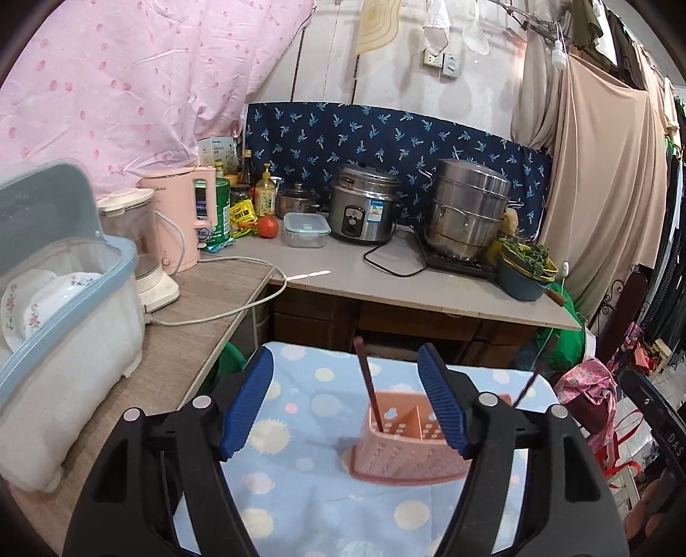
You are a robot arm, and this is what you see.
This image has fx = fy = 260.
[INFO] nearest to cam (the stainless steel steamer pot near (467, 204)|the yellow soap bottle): The stainless steel steamer pot.
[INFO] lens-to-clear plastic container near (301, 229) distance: 0.810 m.
